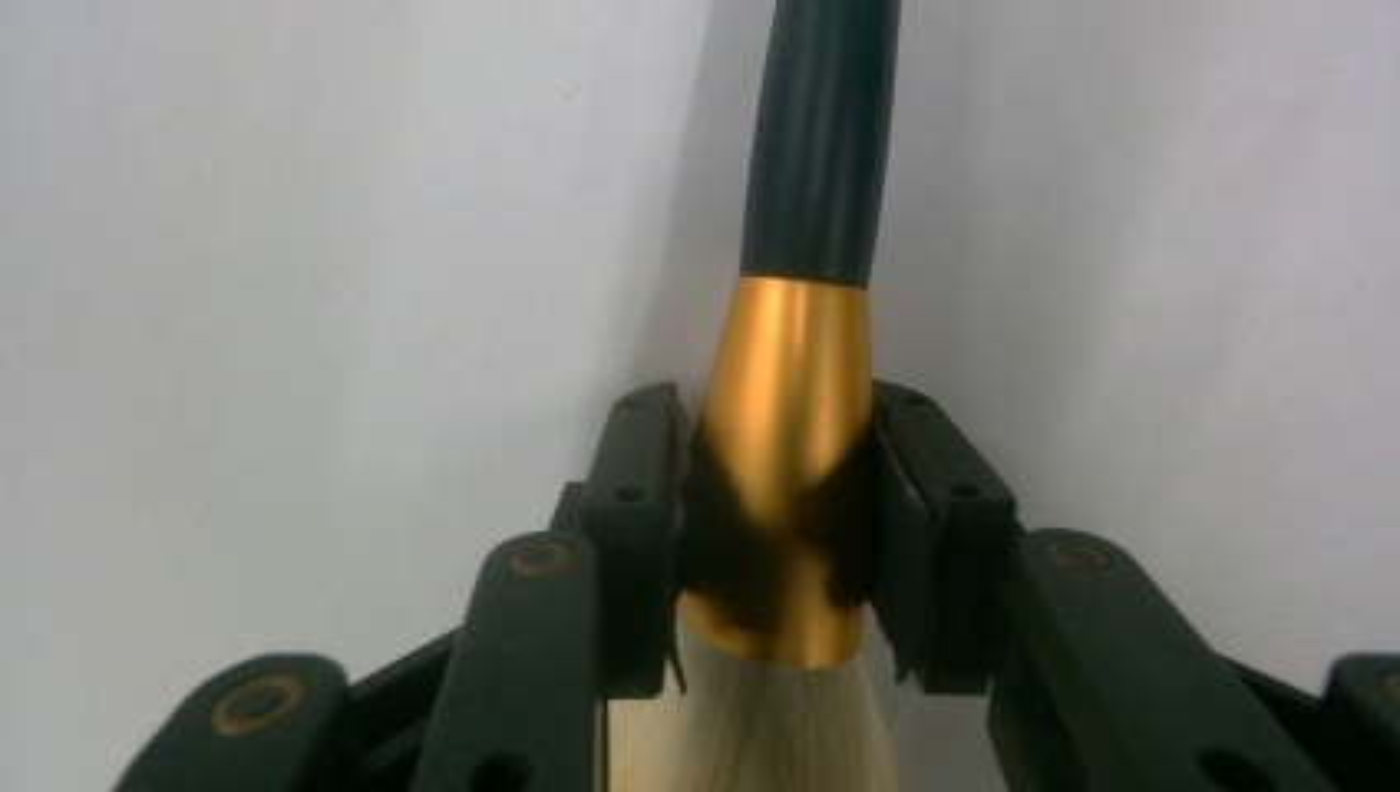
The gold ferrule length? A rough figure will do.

4 centimetres

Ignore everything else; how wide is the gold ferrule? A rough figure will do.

2 centimetres

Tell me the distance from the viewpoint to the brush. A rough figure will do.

7 centimetres

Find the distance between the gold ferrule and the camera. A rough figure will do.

8 centimetres

